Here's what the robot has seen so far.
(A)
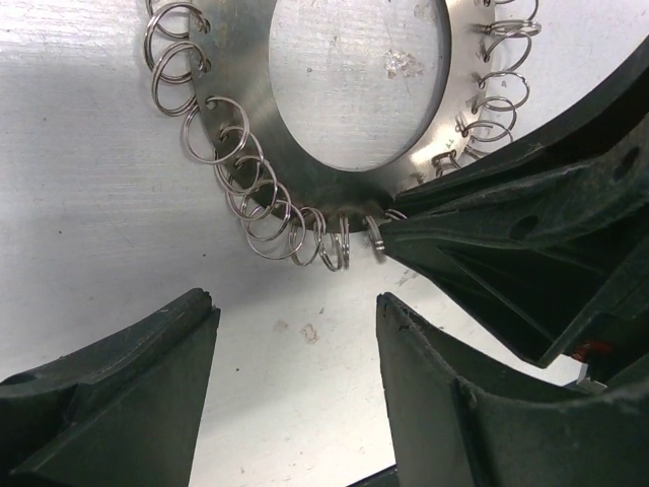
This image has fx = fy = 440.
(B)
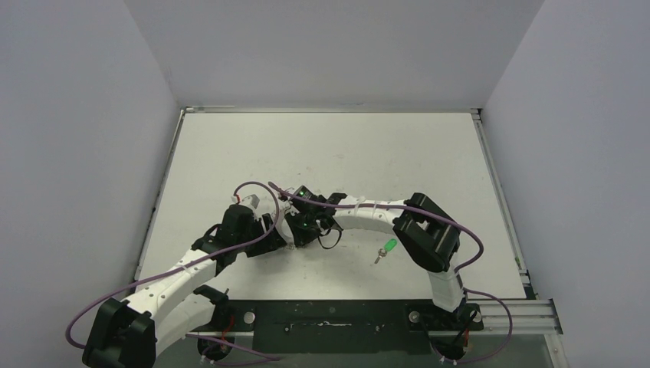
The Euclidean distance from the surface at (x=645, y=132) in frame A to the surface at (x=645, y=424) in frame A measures 73 mm.
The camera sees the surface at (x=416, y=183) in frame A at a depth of 207 mm.
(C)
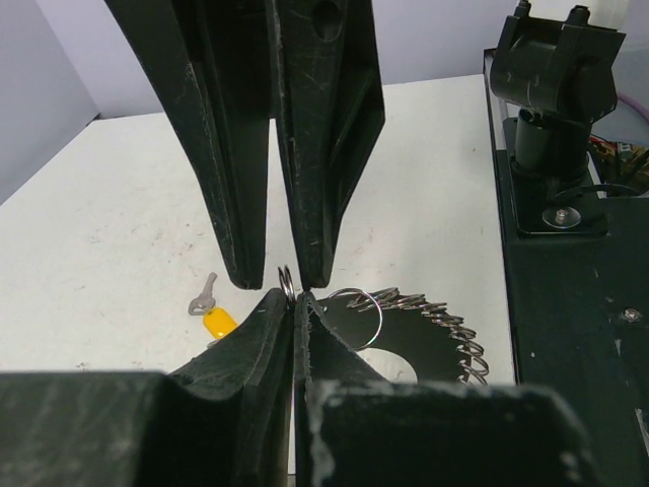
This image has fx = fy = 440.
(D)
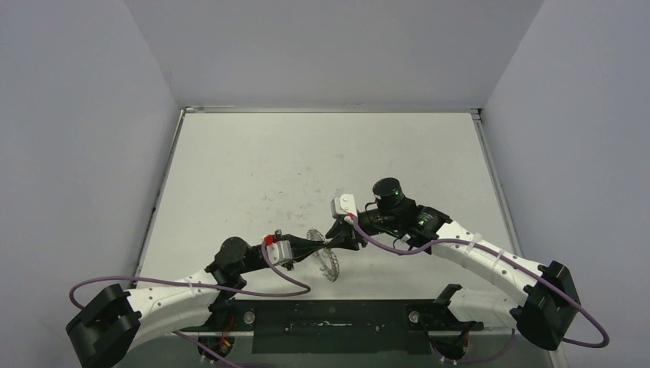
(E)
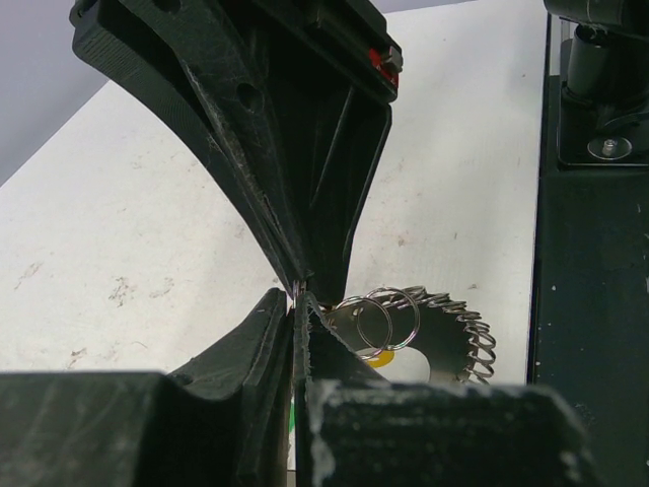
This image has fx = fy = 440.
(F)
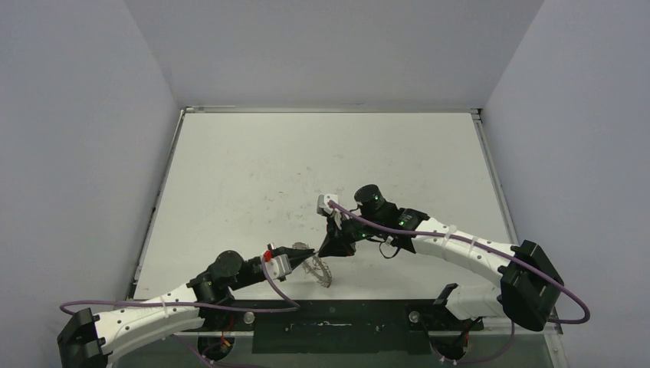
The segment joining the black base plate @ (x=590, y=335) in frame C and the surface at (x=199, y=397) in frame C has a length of 342 mm.
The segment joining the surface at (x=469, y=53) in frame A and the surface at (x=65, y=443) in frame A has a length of 208 mm.
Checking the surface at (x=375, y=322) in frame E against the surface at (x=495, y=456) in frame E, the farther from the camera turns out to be the surface at (x=375, y=322) in frame E.
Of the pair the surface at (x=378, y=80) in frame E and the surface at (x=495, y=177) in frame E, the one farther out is the surface at (x=495, y=177) in frame E.
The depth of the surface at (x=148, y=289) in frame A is 155 mm.
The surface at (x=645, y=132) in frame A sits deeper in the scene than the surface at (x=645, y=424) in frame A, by 52 mm.
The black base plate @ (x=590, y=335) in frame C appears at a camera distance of 313 mm.
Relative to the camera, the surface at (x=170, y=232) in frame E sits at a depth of 450 mm.
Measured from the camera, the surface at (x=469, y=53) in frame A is 200 mm away.
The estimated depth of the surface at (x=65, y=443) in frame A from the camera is 59 mm.
